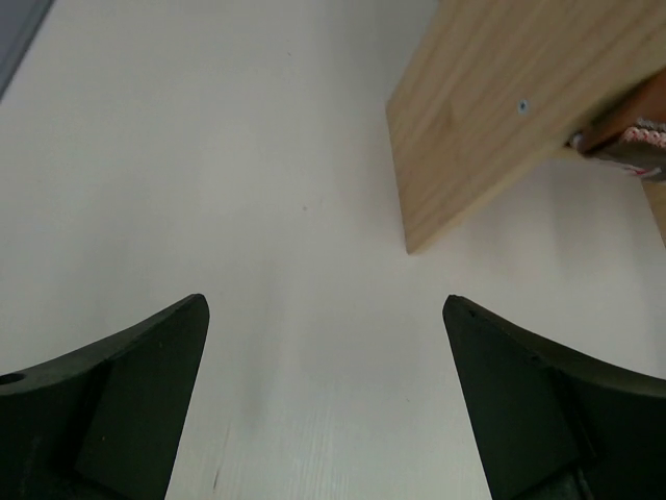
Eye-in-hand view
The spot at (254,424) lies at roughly 35.7 centimetres from the camera.
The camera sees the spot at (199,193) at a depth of 41.8 centimetres.
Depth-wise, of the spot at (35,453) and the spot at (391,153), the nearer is the spot at (35,453).
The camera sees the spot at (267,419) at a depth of 36.1 centimetres.
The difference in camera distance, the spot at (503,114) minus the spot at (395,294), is -13.5 centimetres.
